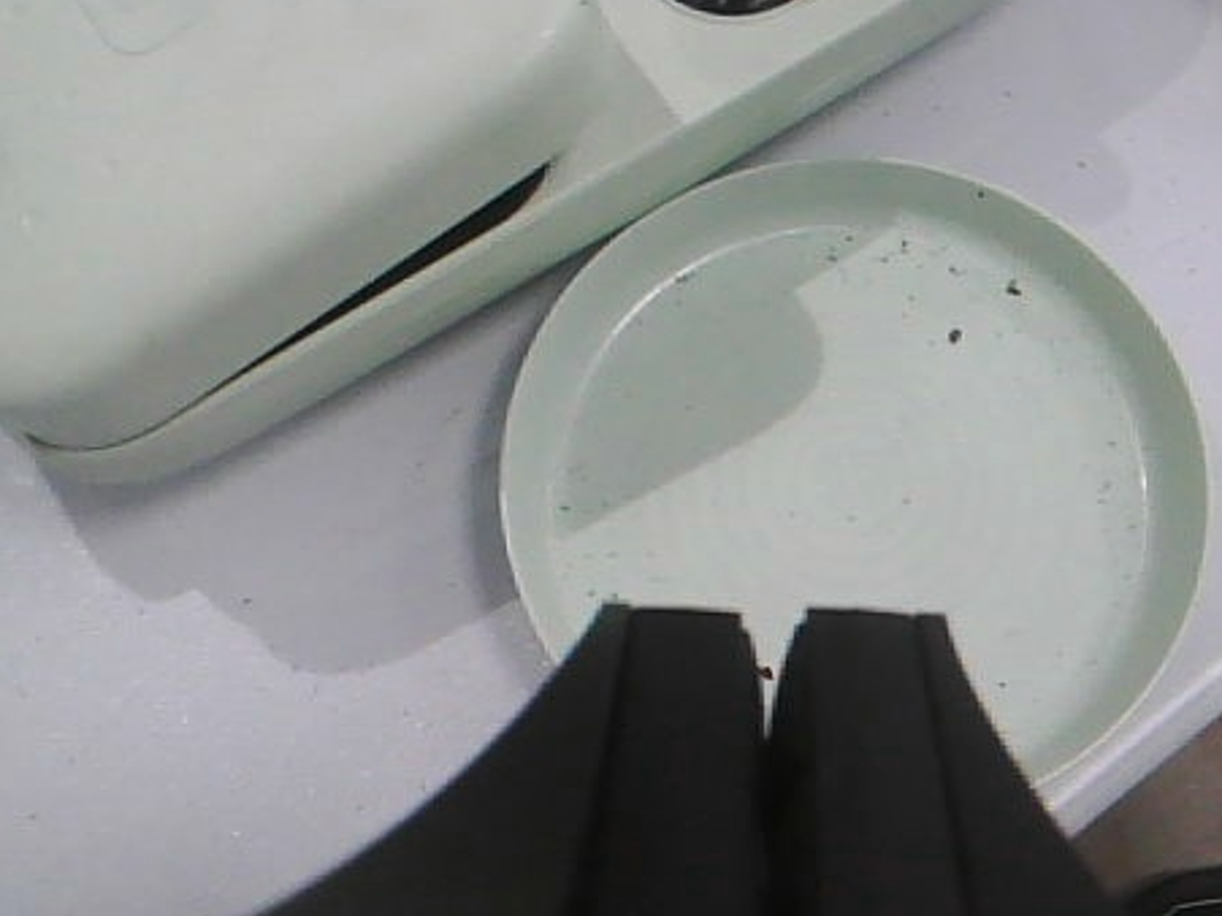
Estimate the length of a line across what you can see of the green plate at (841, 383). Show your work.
Physical span ≈ 18.3 cm
Edge pixels: (529, 357), (1203, 530)
Span in the image = √((1203 - 529)² + (530 - 357)²) = 696 px
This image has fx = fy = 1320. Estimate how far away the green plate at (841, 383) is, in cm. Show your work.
Depth = focal length · physical span / span in the image = 1320 · 18.3 / 696 = 34.7 cm
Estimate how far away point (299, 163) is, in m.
0.28
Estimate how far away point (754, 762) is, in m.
0.09
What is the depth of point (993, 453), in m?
0.36
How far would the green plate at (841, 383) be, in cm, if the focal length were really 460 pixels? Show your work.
Depth = focal length · physical span / span in the image = 460 · 18.3 / 696 = 12.1 cm
